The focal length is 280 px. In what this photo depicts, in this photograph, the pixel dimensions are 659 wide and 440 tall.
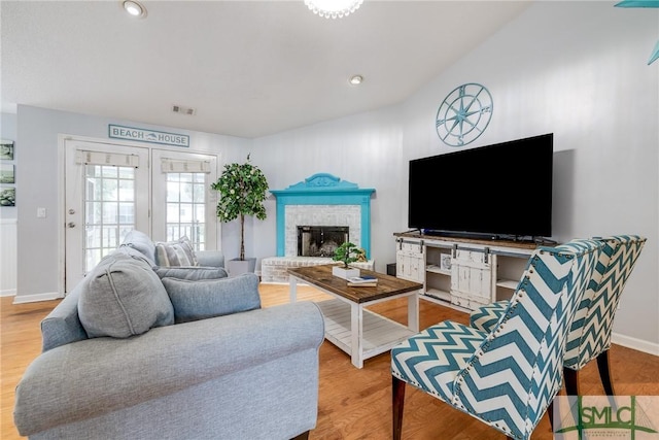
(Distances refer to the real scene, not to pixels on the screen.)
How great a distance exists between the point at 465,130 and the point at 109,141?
15.5 ft

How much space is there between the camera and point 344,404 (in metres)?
1.64

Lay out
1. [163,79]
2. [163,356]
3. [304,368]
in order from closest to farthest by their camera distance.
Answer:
[163,356] < [304,368] < [163,79]

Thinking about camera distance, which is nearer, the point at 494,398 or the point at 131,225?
the point at 494,398

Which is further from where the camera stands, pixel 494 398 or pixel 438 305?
pixel 438 305

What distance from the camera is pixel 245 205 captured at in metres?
4.43

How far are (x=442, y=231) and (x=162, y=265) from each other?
3.19 metres

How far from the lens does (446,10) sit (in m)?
2.65

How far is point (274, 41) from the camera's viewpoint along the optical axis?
272 cm

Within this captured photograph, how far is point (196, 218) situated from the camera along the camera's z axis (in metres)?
4.65

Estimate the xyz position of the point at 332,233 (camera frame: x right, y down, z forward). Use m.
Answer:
(0.04, 0.22, 4.73)

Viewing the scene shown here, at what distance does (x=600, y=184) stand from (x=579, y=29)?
141cm

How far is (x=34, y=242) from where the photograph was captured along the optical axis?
3.53m

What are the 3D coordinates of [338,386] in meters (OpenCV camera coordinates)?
(0.06, 1.06, 1.80)

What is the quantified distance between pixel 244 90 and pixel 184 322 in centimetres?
308

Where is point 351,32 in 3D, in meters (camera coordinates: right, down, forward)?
(0.21, -1.81, 2.73)

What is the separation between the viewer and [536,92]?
2.80 m

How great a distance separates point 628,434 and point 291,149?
4699 millimetres

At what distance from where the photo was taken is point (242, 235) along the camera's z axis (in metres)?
4.55

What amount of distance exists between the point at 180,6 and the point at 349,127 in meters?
2.82

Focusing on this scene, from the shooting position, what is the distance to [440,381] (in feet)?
3.73

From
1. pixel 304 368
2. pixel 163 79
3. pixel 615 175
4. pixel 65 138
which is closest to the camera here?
pixel 304 368

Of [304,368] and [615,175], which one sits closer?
[304,368]
